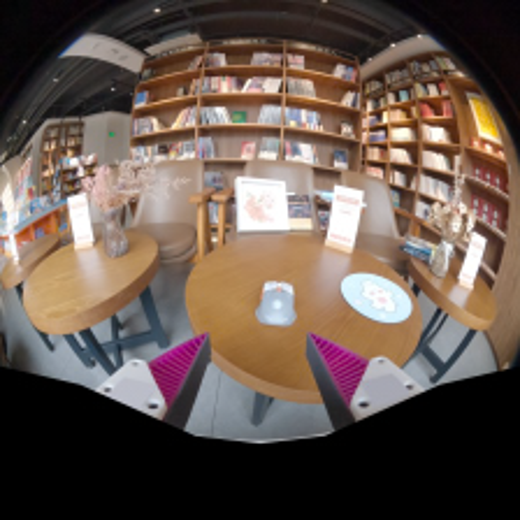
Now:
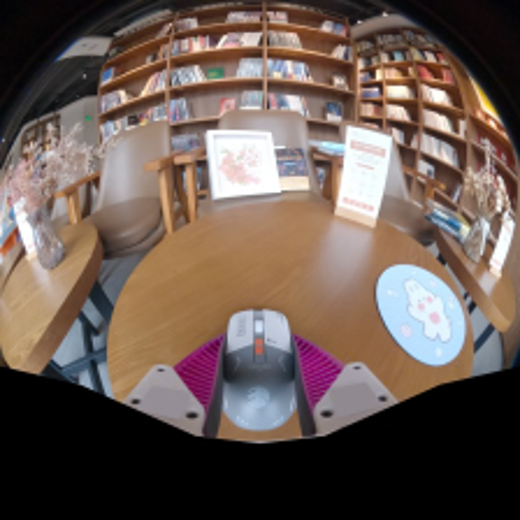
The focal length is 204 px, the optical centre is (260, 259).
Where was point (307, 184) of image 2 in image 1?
[310, 224]
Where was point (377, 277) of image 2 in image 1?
[343, 277]
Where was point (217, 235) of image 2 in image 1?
[248, 251]
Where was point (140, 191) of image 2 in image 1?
[175, 217]
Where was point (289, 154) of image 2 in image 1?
[297, 200]
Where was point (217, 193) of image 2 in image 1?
[241, 227]
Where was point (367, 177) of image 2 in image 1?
[346, 219]
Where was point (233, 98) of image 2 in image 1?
[253, 142]
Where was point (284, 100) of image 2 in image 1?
[297, 148]
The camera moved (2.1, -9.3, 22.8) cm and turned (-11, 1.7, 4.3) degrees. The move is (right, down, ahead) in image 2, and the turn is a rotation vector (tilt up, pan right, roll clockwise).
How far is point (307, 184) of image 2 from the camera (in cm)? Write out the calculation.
Same point in image 1: (310, 224)
Lens distortion: small
With the camera's turn undone = (310, 224) rotated by (11, -1.7, -4.3) degrees = (302, 178)
Shift in y = 178 − 184 = -6 px, too small to triangulate
Depth ≈ 85.3 cm
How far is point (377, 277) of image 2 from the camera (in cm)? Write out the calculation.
Same point in image 1: (343, 277)
Lens distortion: too large to triangulate
Depth ≈ 28.5 cm
